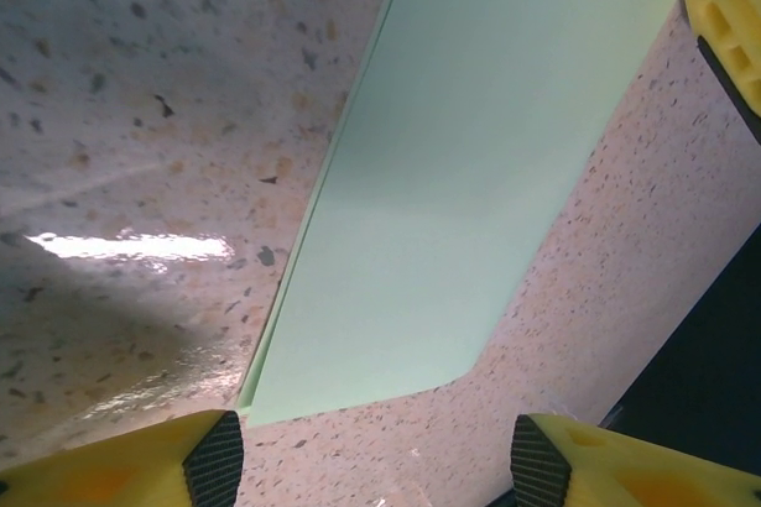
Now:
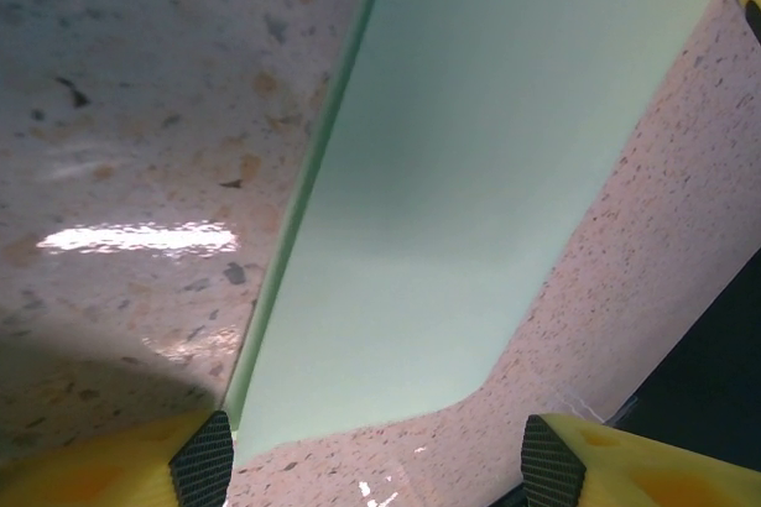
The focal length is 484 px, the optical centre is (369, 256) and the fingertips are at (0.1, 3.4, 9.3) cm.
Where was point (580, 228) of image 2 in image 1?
[556, 230]
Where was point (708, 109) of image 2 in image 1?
[666, 125]
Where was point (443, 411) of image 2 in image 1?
[436, 398]
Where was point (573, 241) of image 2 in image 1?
[550, 243]
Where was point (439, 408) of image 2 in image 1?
[433, 389]
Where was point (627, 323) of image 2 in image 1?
[607, 326]
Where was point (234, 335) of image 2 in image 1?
[262, 311]
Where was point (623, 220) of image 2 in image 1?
[595, 225]
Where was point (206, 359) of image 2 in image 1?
[238, 331]
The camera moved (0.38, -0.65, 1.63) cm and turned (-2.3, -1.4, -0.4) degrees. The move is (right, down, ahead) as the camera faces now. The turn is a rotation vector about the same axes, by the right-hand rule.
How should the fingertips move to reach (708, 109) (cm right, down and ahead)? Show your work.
Match in image 1: (666, 125)
Lens distortion: small
With the camera's turn undone = (666, 125) rotated by (2.3, 1.4, 0.4) degrees = (687, 104)
Disparity in x = 687 - 708 = -21 px
Pixels from centre = 687 - 369 = 318 px
Depth = (focal length × move right - pixels from centre × move ahead) / disparity = (484 × 0.38 - 318 × 1.63) / (-21) = (183.92 - 518.34) / (-21) = -334.42 / (-21) = 15.9 cm
Right of the camera ≈ 11.3 cm
Down from the camera ≈ -4.9 cm
From the fingertips = (right, down, depth) - fingertips = (11.3, -4.9, 15.9) - (0.1, 3.4, 9.3) = (11.2, -8.3, 6.6) cm
Between the fingers? no
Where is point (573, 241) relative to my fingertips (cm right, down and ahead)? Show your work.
Match in image 1: (550, 243)
Lens distortion: small
With the camera's turn undone = (550, 243) rotated by (2.3, 1.4, 0.4) degrees = (564, 225)
Disparity in y = 225 - 241 = -16 px
Pixels from centre = 225 - 256 = -31 px
Depth = (focal length × move down - pixels from centre × move ahead) / disparity = (484 × (-0.65) - (-31) × 1.63) / (-16) = (-314.6 - (-50.53)) / (-16) = -264.07 / (-16) = 16.5 cm
Right of the camera = (x - centre x) × depth / focal length = (573 - 369) × 16.5 / 484 = 7.0 cm
Down from the camera = (y - centre y) × depth / focal length = (241 - 256) × 16.5 / 484 = -0.5 cm
From the fingertips = (right, down, depth) - fingertips = (7.0, -0.5, 16.5) - (0.1, 3.4, 9.3) = (6.9, -3.9, 7.2) cm
Between the fingers? no
